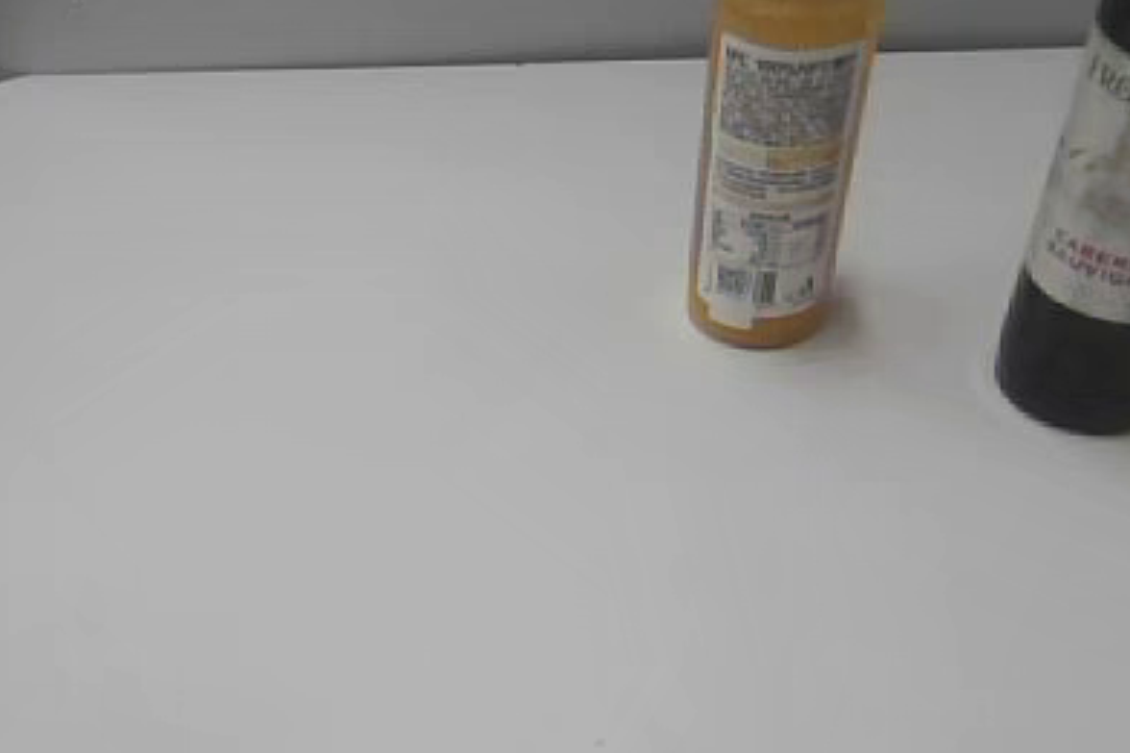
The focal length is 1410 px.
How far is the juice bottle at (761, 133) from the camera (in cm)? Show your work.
True size ≈ 4.4 cm
Edge pixels: (703, 124), (854, 148)
Apparent size = sqrt((854 - 703)^2 + (148 - 124)^2) = 153 px
Depth = focal length * true size / apparent size = 1410 * 4.4 / 153 = 40.5 cm
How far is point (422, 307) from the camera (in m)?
0.488
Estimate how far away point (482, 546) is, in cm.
41.1
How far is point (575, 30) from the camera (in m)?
0.587
